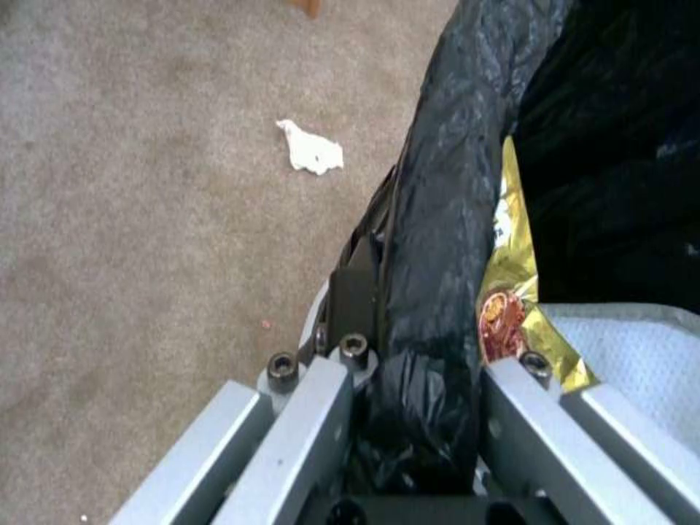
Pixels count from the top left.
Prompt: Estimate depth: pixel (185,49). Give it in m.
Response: The depth is 0.631 meters.

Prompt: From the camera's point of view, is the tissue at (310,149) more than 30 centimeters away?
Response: Yep

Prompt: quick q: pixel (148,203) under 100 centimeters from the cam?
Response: Yep

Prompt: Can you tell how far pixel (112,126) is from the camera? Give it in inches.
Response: 21.1 inches or so.

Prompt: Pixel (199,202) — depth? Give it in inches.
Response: Depth: 21.2 inches.

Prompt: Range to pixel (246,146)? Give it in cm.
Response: 60.1 centimeters, roughly.

